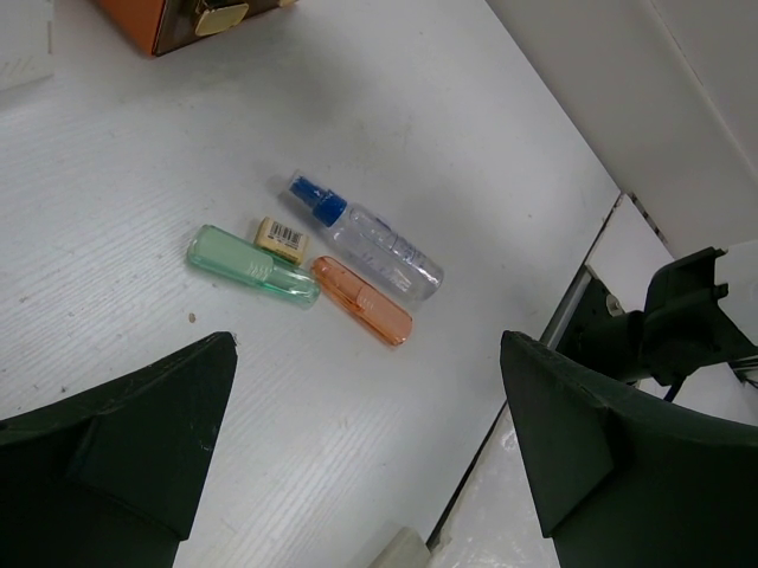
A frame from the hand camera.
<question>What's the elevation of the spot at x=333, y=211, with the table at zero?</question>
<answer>0.9 in</answer>
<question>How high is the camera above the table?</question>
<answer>10.7 in</answer>
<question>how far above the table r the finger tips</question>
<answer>5.8 in</answer>
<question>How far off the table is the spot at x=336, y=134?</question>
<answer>0.0 in</answer>
